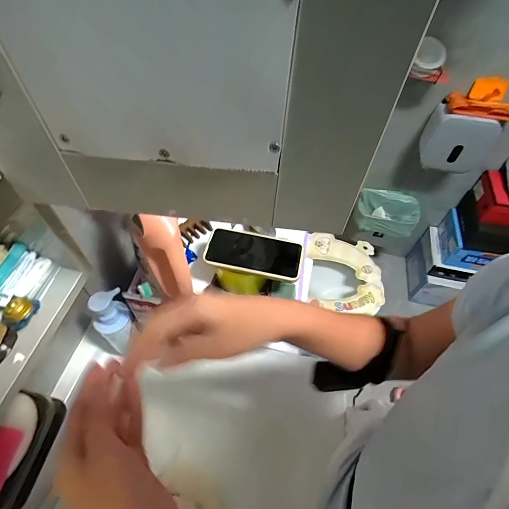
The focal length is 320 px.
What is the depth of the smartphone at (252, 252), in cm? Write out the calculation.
Opposite edges: (208, 242), (300, 265)
Actual size across the line of sight ≈ 15.5 cm
Apparent size = √((300 − 208)² + (265 − 242)²) = 95 px
Distance from the camera = focal length × actual size ÷ apparent size = 320 × 15.5 ÷ 95 = 52.2 cm
